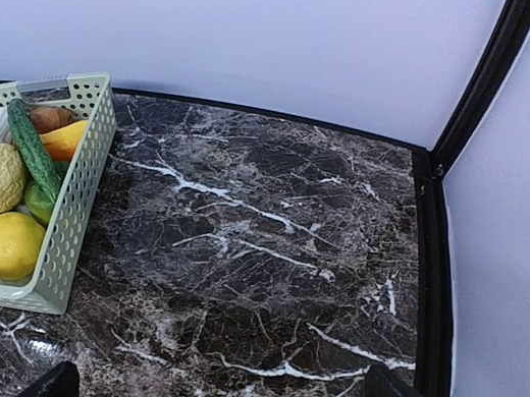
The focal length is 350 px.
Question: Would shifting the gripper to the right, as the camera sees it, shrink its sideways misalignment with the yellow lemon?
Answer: no

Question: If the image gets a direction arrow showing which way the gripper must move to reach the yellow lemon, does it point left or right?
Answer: left

